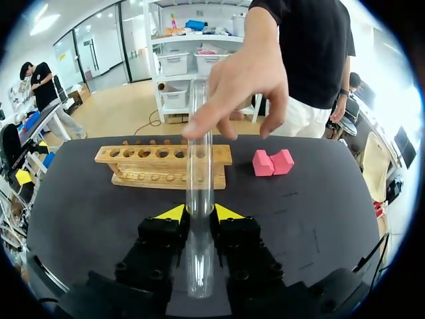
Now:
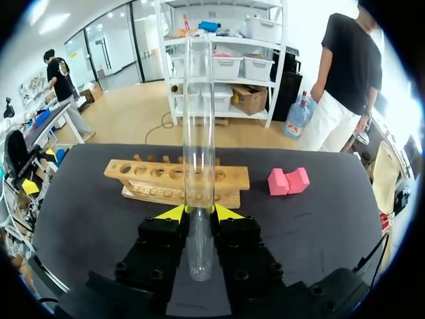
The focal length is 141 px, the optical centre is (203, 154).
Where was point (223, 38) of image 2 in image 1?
[209, 36]
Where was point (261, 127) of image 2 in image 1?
[248, 122]
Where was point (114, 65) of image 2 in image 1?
[102, 66]
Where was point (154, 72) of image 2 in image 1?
[141, 72]
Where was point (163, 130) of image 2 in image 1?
[151, 128]
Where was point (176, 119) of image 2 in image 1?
[164, 116]
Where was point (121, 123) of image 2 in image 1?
[110, 124]
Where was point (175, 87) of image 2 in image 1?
[162, 85]
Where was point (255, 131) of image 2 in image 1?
[242, 126]
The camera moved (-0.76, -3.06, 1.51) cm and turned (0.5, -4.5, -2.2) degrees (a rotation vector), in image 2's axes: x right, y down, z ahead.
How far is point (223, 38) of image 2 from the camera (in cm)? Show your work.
In image 1: (209, 36)
Lens distortion: too large to triangulate
Depth by eye ≈ 89.9 cm
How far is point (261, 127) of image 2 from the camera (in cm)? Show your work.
In image 1: (248, 122)
Lens distortion: small
With the camera's turn undone = (248, 122) rotated by (-0.5, 4.5, 2.2) degrees = (262, 124)
Shift in y = 124 − 127 = -3 px, too small to triangulate
Depth by eye ≈ 159.8 cm
